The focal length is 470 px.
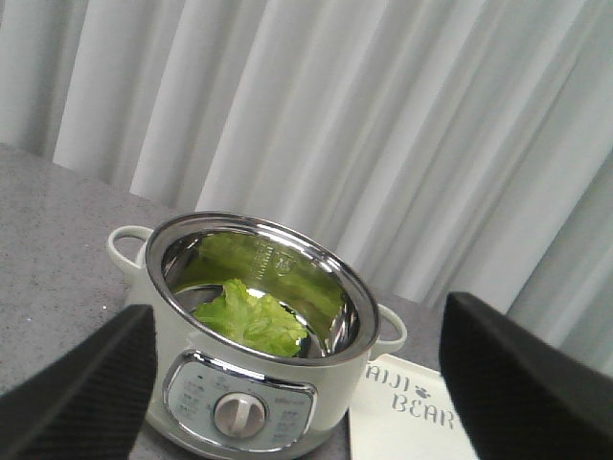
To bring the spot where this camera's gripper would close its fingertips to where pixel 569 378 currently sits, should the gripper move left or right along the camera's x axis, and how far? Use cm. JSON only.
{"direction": "right", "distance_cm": 4.5}

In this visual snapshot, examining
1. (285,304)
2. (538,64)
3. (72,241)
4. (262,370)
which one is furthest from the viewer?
(538,64)

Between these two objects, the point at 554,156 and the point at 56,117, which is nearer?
the point at 554,156

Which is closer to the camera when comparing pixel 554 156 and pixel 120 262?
pixel 120 262

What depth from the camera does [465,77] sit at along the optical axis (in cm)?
72.5

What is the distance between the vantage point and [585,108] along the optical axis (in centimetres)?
72.3

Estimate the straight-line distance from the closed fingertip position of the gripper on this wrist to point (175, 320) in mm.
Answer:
264

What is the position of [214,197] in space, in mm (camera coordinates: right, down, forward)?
(-140, -22, 811)

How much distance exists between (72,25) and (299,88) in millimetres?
385

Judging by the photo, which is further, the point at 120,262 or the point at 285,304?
the point at 285,304

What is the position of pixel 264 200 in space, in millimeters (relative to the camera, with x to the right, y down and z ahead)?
(-55, -18, 842)

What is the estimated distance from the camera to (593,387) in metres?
0.08

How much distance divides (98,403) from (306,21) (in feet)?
2.38

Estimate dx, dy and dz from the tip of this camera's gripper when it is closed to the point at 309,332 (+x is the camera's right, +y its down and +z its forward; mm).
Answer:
(16, 107, 417)

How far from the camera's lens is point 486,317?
0.10m

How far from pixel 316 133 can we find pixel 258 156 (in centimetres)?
11.5

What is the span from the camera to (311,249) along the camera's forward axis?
552 mm

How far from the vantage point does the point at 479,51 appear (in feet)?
2.34

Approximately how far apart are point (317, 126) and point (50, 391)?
0.70m

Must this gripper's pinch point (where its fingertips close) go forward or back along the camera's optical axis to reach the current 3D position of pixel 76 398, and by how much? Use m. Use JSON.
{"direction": "back", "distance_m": 0.045}

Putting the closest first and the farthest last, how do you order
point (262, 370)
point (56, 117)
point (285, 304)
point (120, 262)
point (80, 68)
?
point (262, 370) → point (120, 262) → point (285, 304) → point (80, 68) → point (56, 117)

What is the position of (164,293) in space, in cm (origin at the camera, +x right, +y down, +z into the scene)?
(-10.4, 6.5, 37.5)

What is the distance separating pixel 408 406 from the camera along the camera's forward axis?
56.7 cm

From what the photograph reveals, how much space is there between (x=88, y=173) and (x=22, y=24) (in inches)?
9.95

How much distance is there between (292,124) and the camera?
0.79 meters

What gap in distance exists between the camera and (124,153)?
0.84m

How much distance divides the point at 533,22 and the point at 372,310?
19.77 inches
